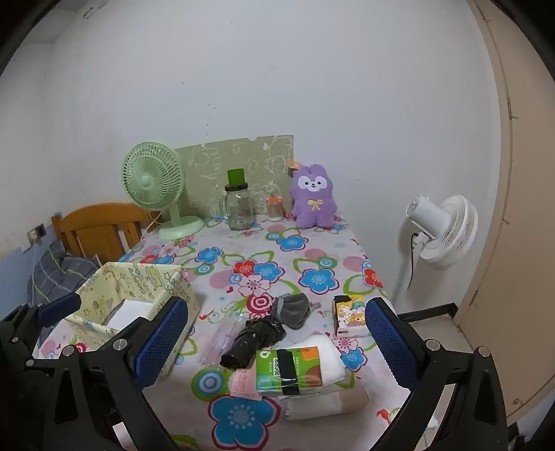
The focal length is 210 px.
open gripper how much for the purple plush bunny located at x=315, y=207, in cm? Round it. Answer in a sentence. The real-world width of the purple plush bunny located at x=315, y=207 is close to 12cm.
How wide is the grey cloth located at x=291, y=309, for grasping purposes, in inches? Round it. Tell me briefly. Width-wise, the grey cloth located at x=291, y=309 comes in at 2in.
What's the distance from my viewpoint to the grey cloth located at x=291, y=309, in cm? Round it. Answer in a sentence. The grey cloth located at x=291, y=309 has a depth from the camera of 31cm.
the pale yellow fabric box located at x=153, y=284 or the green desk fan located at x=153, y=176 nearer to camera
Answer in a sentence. Checking the pale yellow fabric box located at x=153, y=284 against the green desk fan located at x=153, y=176, the one with less depth is the pale yellow fabric box.
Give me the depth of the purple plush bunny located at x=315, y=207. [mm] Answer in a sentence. In this image, the depth of the purple plush bunny located at x=315, y=207 is roughly 623mm.
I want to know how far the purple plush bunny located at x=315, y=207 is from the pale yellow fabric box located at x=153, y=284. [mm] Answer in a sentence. A string stretched from the purple plush bunny located at x=315, y=207 to the pale yellow fabric box located at x=153, y=284 would measure 477mm.
